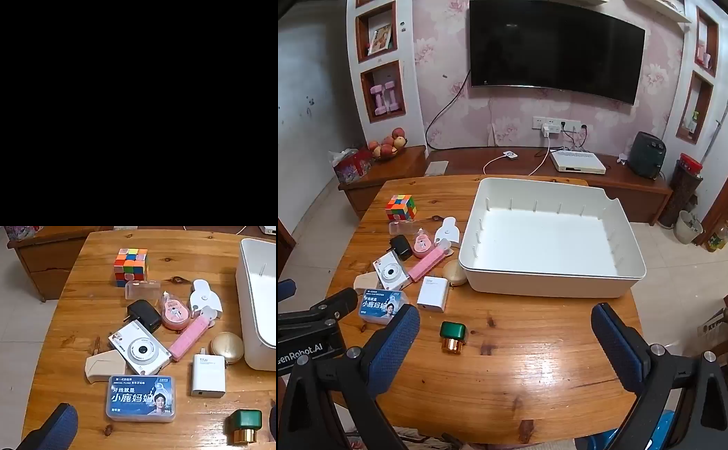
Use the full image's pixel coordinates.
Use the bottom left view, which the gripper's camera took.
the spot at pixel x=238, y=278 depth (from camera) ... 393 mm
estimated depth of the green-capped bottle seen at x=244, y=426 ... 243 mm
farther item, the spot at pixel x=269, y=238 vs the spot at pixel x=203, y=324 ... the spot at pixel x=269, y=238
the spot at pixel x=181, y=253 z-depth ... 482 mm
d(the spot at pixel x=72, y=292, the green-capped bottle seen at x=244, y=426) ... 384 mm
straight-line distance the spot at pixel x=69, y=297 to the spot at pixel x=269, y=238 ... 1054 mm
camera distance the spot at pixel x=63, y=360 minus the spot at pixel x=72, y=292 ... -83 mm
